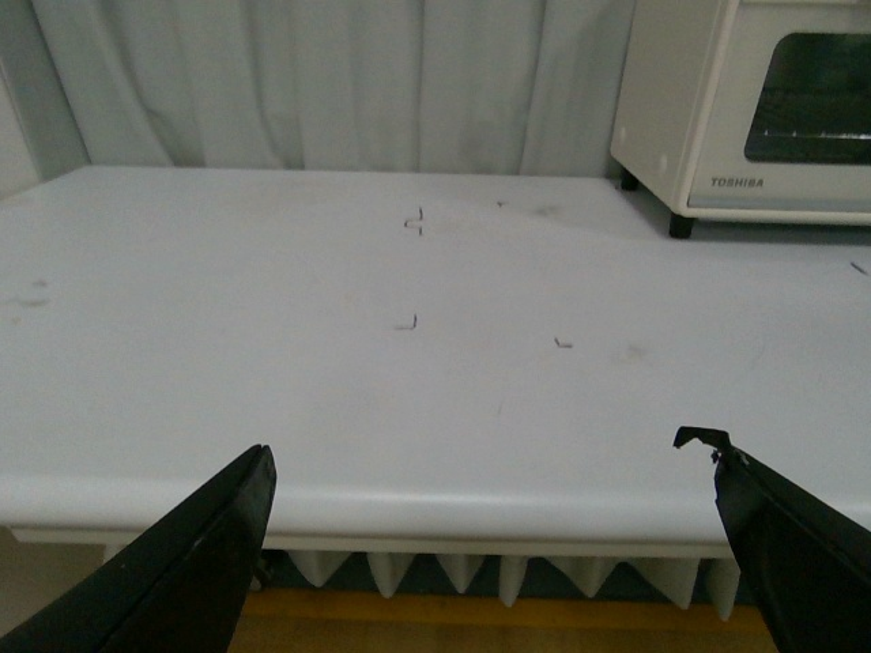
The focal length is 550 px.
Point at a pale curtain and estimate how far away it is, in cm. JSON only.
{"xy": [340, 82], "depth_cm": 61.5}
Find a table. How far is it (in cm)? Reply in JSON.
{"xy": [272, 340], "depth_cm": 37.1}
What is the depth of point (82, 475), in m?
0.265
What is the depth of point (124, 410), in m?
0.308
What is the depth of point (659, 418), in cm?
31.1
